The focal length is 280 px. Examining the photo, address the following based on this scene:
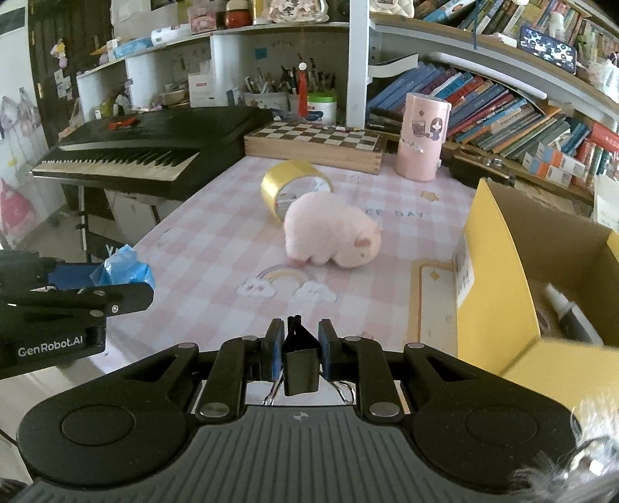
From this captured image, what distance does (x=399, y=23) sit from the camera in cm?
44.5

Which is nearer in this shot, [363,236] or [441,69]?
[363,236]

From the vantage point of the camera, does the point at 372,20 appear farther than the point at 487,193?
Yes

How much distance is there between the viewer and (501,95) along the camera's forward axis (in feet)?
1.607

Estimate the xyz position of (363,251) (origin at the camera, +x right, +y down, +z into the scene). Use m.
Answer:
(0.067, -0.006, 0.294)

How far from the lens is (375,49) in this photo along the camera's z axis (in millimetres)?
683

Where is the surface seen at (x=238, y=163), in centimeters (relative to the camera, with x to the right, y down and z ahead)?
(-12.2, -19.2, 56.4)

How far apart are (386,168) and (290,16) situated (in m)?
0.409

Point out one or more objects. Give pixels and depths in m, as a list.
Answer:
- pink checked tabletop (402, 214): 0.419 m
- plush pig (331, 232): 0.297 m

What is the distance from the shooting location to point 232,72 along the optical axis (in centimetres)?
75.8

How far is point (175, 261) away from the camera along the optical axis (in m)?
0.340

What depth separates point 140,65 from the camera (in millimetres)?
774

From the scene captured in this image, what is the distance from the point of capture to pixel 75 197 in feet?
6.009

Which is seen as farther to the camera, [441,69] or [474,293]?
[441,69]

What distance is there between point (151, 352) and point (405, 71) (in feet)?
2.448

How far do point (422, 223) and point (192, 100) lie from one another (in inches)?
32.02

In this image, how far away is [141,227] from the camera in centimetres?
122.3

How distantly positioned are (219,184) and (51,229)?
216.6 centimetres
